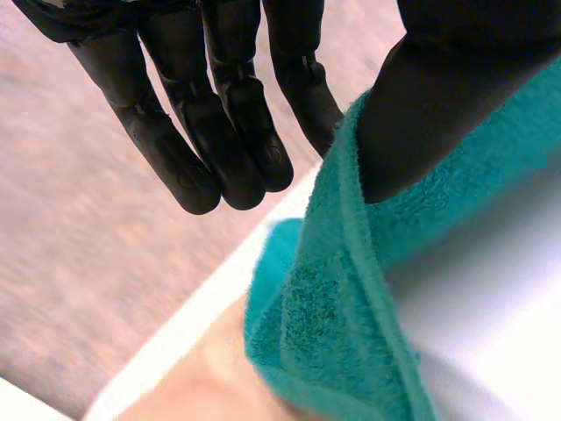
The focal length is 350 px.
<question>Quick one: the spot at pixel (345, 54) or the spot at pixel (218, 375), which is farther out from the camera?</question>
<answer>The spot at pixel (345, 54) lies farther out.</answer>
<question>Guess how far the spot at pixel (45, 156) is from the lens. Report lengths in millimeters.</question>
<answer>I'd say 477mm.</answer>
<question>Taking depth into account, what's the distance between the spot at pixel (102, 134) and the spot at pixel (132, 217), in millimeters?</question>
<answer>Roughly 130mm.</answer>
<question>What's the spatial distance between the spot at pixel (172, 246) and the spot at pixel (345, 54), in millimeters?</question>
<answer>It comes to 462mm.</answer>
<question>At what distance from the camera does the spot at pixel (102, 134) appear, in millimeters?</question>
<answer>Close to 500mm.</answer>
<question>Give me the depth of the spot at pixel (147, 311). Report lengths in millimeters.</question>
<answer>Looks like 549mm.</answer>
<question>i need the depth for the spot at pixel (132, 217)
Report lengths in millimeters.</question>
<answer>Depth: 527mm.</answer>
